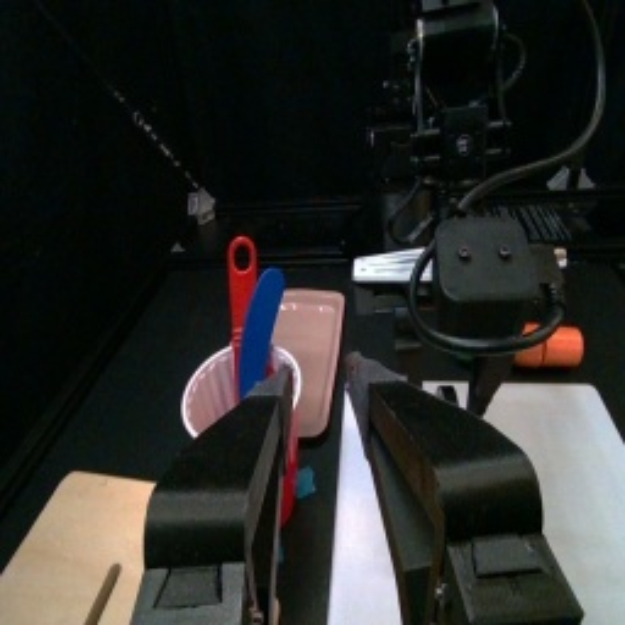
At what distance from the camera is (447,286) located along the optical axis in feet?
0.64

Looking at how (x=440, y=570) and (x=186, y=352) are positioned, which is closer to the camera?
(x=440, y=570)

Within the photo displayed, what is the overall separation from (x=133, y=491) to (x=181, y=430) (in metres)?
0.19

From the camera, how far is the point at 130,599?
0.21 metres

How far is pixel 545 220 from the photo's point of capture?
2.140 ft

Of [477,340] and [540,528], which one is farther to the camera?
[477,340]

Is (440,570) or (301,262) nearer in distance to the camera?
(440,570)

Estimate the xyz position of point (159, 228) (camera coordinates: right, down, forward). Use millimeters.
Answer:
(-273, -114, 678)

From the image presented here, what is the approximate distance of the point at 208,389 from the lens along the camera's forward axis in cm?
33.1

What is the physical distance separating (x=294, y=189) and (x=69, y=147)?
0.41 meters

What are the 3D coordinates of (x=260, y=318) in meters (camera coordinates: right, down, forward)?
(-0.044, 0.003, 0.320)

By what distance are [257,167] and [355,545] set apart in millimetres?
605

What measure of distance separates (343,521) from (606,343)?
0.35 m

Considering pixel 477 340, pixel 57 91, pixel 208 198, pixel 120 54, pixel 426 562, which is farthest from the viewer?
pixel 208 198

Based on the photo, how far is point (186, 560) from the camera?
0.07 meters

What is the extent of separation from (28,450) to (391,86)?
22.54 inches

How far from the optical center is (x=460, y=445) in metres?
0.08

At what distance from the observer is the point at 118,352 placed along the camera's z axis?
1.804 ft

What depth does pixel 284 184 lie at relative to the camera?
0.79m

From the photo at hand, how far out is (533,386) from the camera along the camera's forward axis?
1.349 ft

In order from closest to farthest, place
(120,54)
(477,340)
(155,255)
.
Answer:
(477,340) → (120,54) → (155,255)

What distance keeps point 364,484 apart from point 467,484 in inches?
11.91

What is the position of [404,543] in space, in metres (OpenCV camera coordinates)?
(0.025, 0.047, 0.104)
